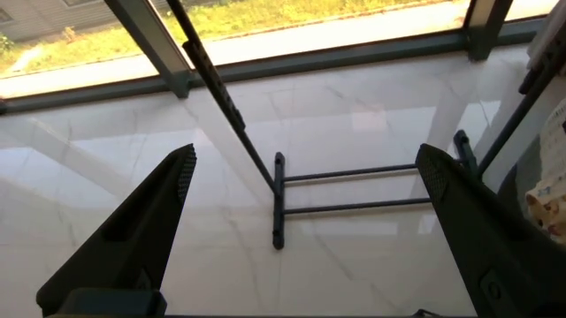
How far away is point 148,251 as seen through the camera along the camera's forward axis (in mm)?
173
